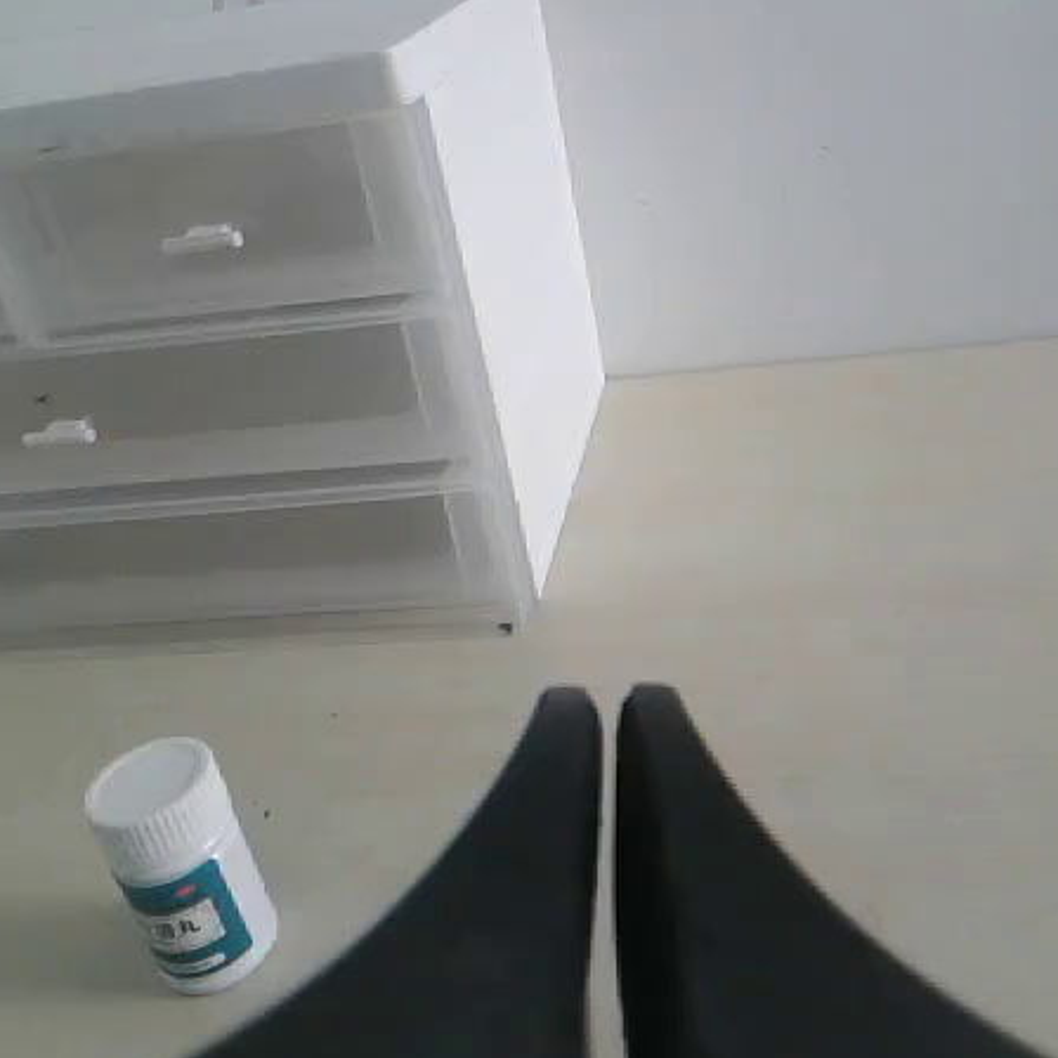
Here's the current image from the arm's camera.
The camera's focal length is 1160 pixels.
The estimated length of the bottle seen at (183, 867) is 7.7 centimeters.
